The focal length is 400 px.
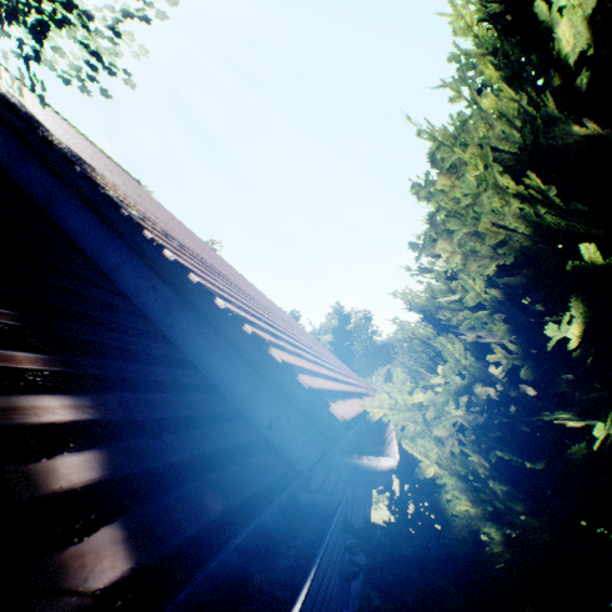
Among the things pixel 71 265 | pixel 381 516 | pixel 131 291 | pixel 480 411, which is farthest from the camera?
pixel 381 516

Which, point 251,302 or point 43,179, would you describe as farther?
point 251,302

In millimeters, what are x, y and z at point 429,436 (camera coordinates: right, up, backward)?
(792, -838, -2492)

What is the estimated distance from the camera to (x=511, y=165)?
3256 millimetres

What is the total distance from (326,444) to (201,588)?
32.7 inches

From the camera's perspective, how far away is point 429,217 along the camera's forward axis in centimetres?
389

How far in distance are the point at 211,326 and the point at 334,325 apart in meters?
53.5

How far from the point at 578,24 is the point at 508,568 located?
153 inches

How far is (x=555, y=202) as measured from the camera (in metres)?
2.63

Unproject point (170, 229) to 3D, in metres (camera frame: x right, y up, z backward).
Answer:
(-1.25, 0.70, -3.80)

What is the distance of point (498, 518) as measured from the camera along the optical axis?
89.4 inches

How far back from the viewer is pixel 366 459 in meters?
1.58

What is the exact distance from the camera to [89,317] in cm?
155

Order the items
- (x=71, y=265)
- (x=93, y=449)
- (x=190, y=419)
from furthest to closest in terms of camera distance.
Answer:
(x=71, y=265) > (x=190, y=419) > (x=93, y=449)

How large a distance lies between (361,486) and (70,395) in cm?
109

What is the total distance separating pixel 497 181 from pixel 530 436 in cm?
198

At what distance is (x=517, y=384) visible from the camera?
3708mm

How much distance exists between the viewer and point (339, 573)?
3.58 m

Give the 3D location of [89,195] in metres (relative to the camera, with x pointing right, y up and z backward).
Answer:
(-1.18, 0.60, -2.27)

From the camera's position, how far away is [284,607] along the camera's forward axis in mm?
1065

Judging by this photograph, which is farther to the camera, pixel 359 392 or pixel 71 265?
pixel 359 392

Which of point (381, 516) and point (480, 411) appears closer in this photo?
point (480, 411)

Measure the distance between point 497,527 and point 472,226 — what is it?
215cm
